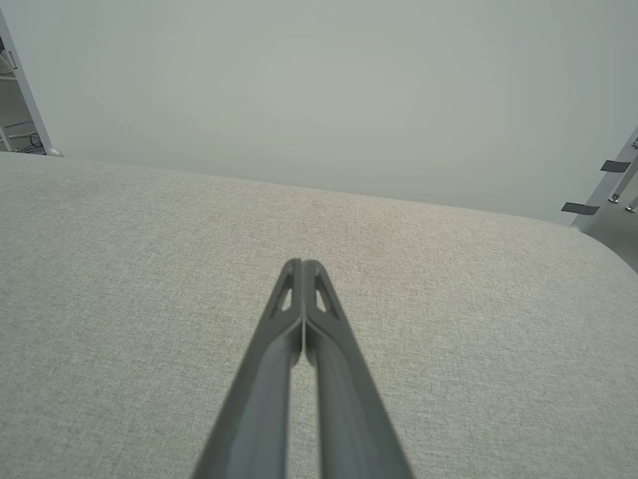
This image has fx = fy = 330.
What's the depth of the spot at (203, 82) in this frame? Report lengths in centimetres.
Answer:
59.1
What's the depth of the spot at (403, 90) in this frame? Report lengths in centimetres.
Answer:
56.5
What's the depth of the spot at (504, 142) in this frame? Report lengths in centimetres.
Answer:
60.1
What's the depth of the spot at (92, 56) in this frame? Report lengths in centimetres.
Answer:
58.1
